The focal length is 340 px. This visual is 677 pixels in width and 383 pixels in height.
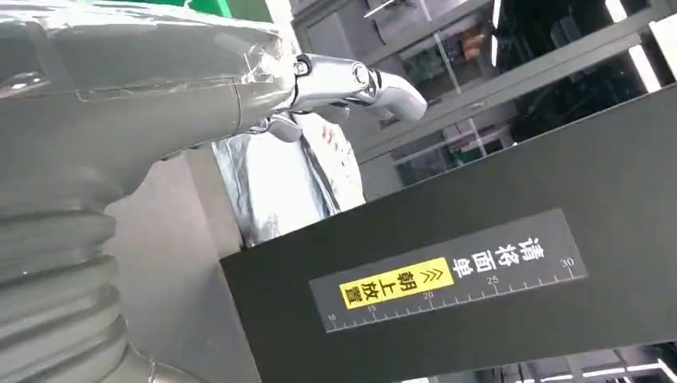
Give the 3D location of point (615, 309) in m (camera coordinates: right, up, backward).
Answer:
(0.170, -0.073, -0.212)

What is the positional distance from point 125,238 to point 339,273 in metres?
0.17

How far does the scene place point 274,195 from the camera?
40.7 centimetres

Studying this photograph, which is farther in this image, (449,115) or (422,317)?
(449,115)

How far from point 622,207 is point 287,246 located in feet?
0.80

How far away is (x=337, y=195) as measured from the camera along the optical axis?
491 millimetres

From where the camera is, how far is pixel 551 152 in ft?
0.72

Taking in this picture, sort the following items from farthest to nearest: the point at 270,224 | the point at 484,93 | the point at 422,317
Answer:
the point at 484,93
the point at 270,224
the point at 422,317

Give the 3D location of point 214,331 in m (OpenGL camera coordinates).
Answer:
(-0.115, -0.122, -0.300)

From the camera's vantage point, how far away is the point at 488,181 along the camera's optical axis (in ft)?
0.77

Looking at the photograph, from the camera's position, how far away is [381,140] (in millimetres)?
2278

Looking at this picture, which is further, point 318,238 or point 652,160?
point 318,238

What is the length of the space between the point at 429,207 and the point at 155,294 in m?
0.22

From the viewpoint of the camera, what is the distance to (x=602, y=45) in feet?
5.71

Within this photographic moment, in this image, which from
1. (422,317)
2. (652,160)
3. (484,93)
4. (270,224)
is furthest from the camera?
(484,93)

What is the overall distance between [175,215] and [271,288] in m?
0.11

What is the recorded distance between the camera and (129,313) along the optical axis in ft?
0.80

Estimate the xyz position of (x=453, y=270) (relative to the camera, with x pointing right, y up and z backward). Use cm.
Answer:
(7.9, -5.6, -24.9)

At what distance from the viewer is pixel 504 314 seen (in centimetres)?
23.7

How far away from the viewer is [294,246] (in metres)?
0.30

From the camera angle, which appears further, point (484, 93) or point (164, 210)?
point (484, 93)

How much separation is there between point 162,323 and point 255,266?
87mm

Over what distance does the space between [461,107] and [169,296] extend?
2.05 metres
